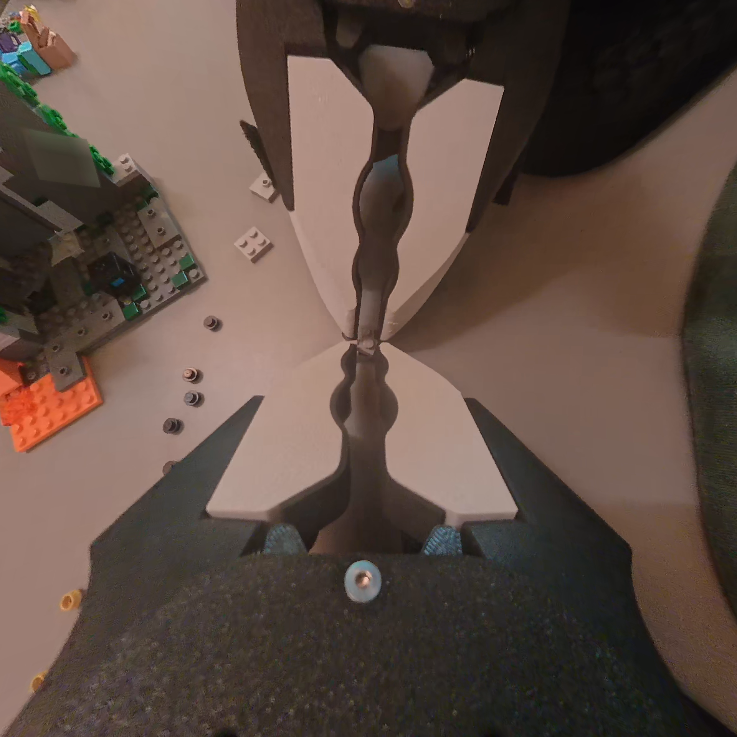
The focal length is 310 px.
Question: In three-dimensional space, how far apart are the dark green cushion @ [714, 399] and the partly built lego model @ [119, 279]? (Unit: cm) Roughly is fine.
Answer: about 28 cm

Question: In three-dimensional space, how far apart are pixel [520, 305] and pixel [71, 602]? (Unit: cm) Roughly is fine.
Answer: about 25 cm

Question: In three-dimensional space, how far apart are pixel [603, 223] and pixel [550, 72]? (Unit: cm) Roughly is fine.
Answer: about 9 cm

